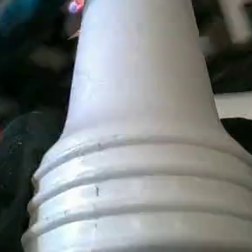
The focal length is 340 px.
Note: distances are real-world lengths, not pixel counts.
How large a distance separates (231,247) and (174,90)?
1.40 inches

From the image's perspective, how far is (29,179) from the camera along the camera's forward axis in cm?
7.3

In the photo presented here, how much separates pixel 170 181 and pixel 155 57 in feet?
0.113

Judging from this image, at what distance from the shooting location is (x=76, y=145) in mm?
67

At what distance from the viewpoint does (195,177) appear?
0.063 metres

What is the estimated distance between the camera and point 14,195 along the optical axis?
6.9 cm

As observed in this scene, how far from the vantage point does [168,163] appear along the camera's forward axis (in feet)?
0.205

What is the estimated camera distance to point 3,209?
0.066 m

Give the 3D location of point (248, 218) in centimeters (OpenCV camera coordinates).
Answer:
(2.1, 1.6, 6.1)

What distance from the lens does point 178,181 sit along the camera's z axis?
0.202 ft

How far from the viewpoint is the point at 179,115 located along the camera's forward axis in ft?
0.242

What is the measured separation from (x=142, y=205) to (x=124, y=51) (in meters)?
0.043

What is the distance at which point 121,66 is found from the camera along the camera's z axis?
0.083 meters

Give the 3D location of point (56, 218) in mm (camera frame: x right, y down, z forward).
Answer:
(-12, 16, 60)

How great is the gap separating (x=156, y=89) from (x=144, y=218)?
0.032 m

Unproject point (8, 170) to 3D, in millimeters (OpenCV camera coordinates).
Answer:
(-25, 9, 73)

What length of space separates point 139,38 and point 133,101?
0.068 feet
